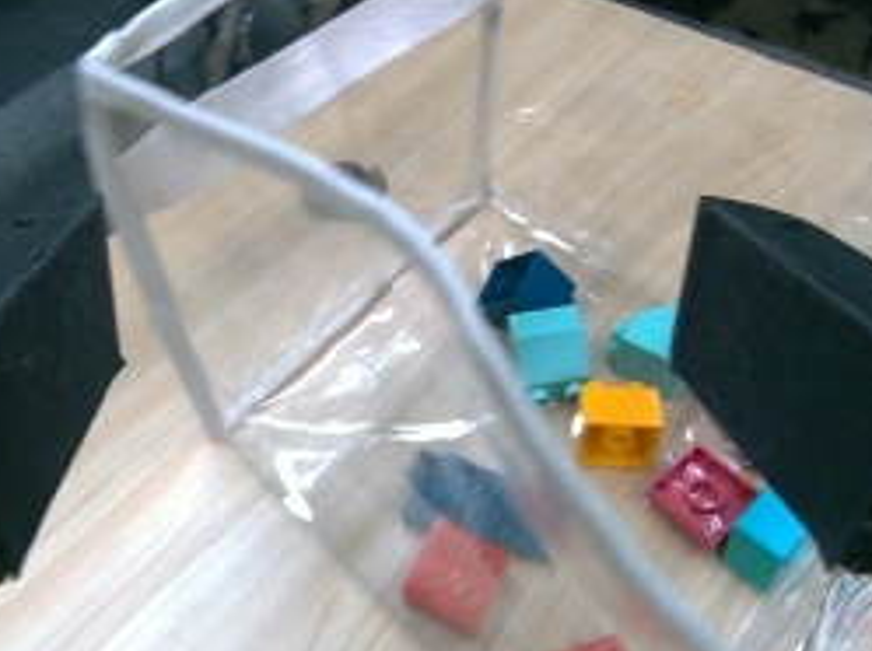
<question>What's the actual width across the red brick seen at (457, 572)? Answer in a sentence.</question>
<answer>Side to side, the width of the red brick seen at (457, 572) is about 3.1 cm.</answer>
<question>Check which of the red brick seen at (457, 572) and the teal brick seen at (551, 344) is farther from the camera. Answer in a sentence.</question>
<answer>In this photo, of the red brick seen at (457, 572) and the teal brick seen at (551, 344), the more distant one is the teal brick.</answer>
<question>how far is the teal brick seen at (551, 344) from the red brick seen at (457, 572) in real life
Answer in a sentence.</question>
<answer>The direct distance between the red brick seen at (457, 572) and the teal brick seen at (551, 344) works out to 10.6 cm.</answer>
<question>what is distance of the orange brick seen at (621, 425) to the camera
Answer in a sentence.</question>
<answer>Relative to the camera, the orange brick seen at (621, 425) sits at a depth of 30.5 cm.</answer>
